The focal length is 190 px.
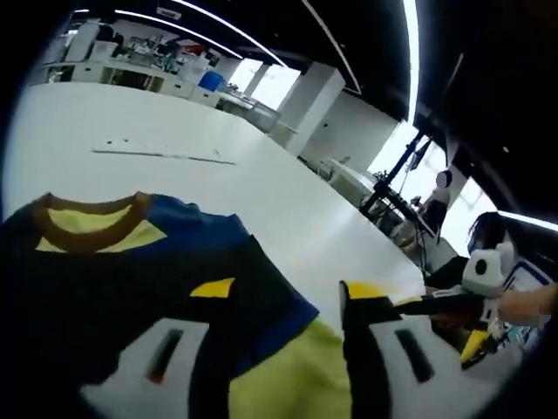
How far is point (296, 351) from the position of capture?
0.116 m

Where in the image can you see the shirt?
(132,288)

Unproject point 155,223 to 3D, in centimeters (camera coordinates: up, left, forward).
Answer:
(-1.8, 12.4, 14.1)

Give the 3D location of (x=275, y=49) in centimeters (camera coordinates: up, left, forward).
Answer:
(463.1, 35.3, 404.3)

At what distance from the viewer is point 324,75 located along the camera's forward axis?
354.4cm

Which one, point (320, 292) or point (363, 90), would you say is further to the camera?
point (363, 90)

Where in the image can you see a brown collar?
(87, 214)

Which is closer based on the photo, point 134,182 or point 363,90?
point 134,182

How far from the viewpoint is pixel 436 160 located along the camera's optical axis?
3.298 metres

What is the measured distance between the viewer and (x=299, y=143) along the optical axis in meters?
4.403

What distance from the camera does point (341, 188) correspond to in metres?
2.307

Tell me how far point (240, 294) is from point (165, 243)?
0.079m

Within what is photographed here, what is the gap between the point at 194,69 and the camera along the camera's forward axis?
154.6cm

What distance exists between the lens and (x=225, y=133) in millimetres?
531

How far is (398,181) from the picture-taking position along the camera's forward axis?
3.397m

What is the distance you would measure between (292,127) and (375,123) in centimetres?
227.2

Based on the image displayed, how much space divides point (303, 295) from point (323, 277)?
0.182 ft

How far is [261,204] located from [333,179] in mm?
2226

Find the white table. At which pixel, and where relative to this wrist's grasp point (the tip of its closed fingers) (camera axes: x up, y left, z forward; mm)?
(261, 188), offset (82, 45, 226)

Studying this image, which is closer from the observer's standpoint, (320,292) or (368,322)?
(368,322)
